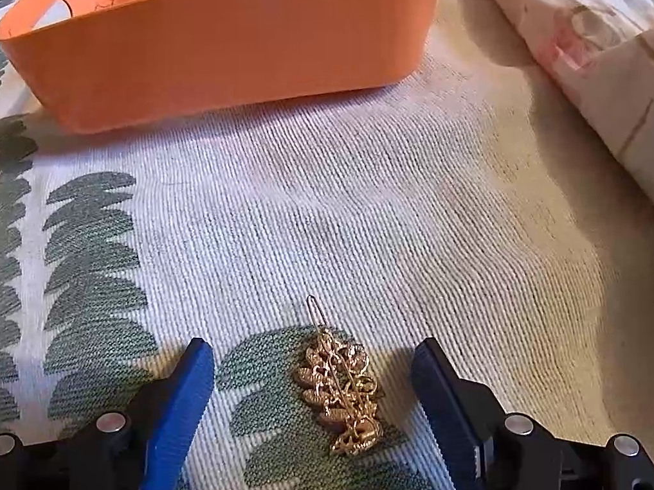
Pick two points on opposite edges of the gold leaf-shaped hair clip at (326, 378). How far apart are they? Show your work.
Actual span ≈ 2.1 cm
Endpoints: (302, 389), (369, 361)
Span in the image = √((369 − 302)² + (389 − 361)²) = 73 px
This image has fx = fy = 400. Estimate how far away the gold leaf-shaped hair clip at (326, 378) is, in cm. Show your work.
Depth = focal length × actual span ÷ span in the image = 400 × 2.1 ÷ 73 = 11.5 cm
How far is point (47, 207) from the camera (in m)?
0.152
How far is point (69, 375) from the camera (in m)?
0.111
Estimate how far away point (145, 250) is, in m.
0.134
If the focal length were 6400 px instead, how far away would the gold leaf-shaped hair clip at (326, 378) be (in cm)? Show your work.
Depth = focal length × actual span ÷ span in the image = 6400 × 2.1 ÷ 73 = 184.1 cm
